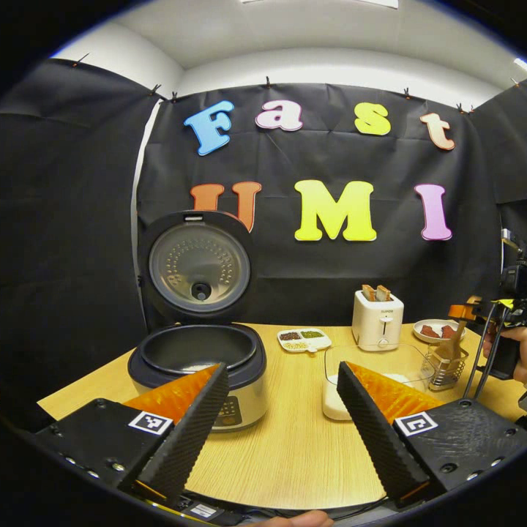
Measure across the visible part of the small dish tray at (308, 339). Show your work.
Physical size ≈ 15.3 cm
Edge pixels: (278, 340), (330, 340)
Size in pixels = 330 − 278 = 52 px
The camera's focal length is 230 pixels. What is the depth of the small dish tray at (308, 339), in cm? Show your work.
Depth = focal length × physical size ÷ size in pixels = 230 × 15.3 ÷ 52 = 67.7 cm
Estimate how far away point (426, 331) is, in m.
0.636
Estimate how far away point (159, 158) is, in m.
0.860
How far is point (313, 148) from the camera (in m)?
0.861
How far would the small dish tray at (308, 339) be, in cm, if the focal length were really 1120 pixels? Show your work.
Depth = focal length × physical size ÷ size in pixels = 1120 × 15.3 ÷ 52 = 329.5 cm
